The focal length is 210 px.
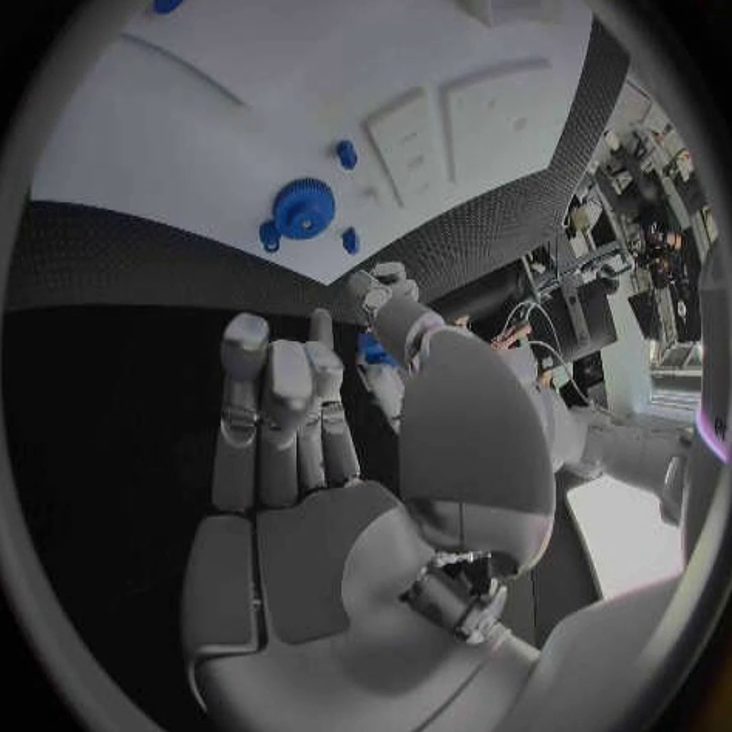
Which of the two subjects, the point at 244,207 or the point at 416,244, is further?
the point at 416,244

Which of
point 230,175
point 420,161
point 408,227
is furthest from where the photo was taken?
point 408,227

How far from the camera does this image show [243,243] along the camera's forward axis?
7.16 inches

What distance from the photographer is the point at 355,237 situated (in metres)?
0.23

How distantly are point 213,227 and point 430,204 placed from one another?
0.807ft

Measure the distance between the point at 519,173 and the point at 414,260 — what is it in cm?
22.1

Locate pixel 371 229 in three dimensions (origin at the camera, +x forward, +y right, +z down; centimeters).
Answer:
(24.6, 0.8, -14.1)

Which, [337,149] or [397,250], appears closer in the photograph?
[337,149]

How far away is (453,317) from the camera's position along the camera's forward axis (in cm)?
139.3

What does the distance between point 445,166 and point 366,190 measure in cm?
8.6

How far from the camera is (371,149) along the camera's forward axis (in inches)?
5.49

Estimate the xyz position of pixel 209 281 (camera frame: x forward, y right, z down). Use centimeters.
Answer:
(21.1, -19.8, -8.5)

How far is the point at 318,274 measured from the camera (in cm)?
30.4

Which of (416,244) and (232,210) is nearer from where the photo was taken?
(232,210)

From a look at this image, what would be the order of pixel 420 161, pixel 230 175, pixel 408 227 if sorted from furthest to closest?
pixel 408 227 → pixel 420 161 → pixel 230 175

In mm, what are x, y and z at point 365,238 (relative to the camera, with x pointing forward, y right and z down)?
(262, 0, -138)

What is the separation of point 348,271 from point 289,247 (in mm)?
125

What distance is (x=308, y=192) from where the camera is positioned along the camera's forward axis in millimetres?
148

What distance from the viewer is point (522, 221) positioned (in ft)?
1.03

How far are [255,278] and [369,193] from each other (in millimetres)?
176

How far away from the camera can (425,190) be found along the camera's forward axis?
20.1cm

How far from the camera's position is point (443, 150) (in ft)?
0.49

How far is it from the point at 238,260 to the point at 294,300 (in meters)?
0.16
